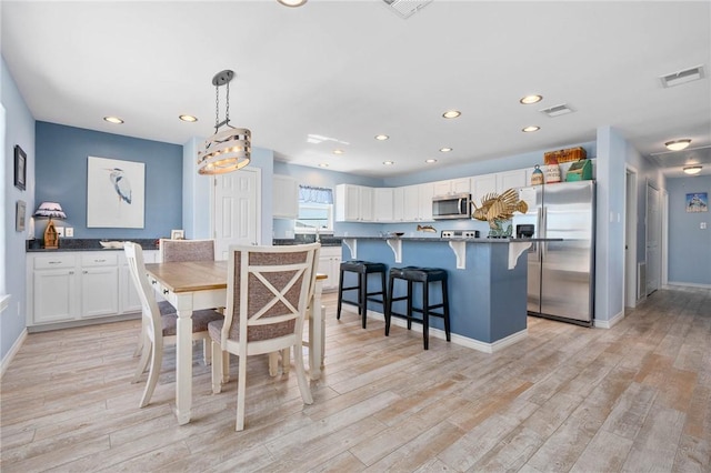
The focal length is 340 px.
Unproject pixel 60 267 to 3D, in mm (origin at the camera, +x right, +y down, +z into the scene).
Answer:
(-3153, 327, 3680)

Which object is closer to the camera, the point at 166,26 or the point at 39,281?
the point at 166,26

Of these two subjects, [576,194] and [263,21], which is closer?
[263,21]

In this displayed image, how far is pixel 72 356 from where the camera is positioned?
2.88 meters

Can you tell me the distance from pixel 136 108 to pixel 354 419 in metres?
3.50

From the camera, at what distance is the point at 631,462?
1.60m

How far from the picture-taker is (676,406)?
6.90 ft

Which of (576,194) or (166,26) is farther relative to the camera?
(576,194)

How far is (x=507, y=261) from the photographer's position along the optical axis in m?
3.27

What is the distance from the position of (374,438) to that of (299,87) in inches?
103

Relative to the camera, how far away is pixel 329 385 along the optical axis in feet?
7.70

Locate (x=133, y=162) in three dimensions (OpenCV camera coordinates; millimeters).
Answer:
(-2900, -967, 4504)

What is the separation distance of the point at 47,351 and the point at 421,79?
3.94 meters

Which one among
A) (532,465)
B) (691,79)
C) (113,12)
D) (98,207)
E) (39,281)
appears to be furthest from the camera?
(98,207)

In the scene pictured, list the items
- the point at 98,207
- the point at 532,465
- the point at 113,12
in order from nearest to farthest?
1. the point at 532,465
2. the point at 113,12
3. the point at 98,207

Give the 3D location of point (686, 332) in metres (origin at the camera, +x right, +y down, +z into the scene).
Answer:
(3.56, 1.04, 3.71)

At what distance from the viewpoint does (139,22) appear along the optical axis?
6.66 ft

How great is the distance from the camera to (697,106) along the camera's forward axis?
3.18 meters

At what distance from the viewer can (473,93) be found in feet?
9.89

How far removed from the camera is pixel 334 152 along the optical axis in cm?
519

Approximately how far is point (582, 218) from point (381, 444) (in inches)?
143

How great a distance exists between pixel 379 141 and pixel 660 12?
3.00 m

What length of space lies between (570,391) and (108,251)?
15.4 feet
